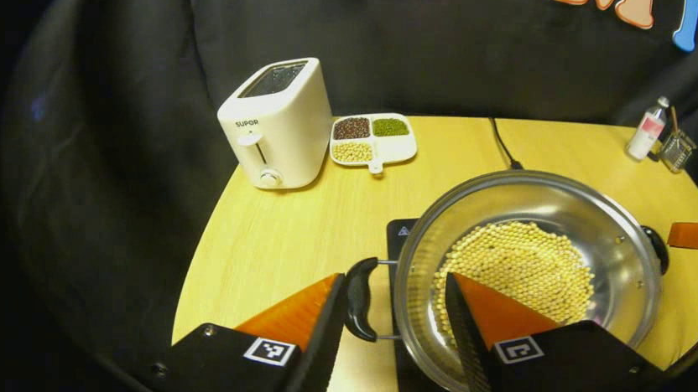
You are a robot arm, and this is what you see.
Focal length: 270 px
camera-to-surface at (287, 115) distance - 31.4 centimetres
distance from camera to the surface at (323, 23) - 39.5 centimetres
the surface at (314, 118) / the surface at (237, 118) distance - 13.1 centimetres
the surface at (511, 114) camera depth - 50.7 centimetres
the surface at (282, 87) depth (from camera) - 35.7 centimetres
estimated 3D distance, the surface at (282, 87) to the surface at (323, 23) - 18.6 centimetres
the surface at (314, 118) camera distance - 39.7 centimetres
depth diff the surface at (568, 157) - the surface at (237, 118) - 10.6 centimetres
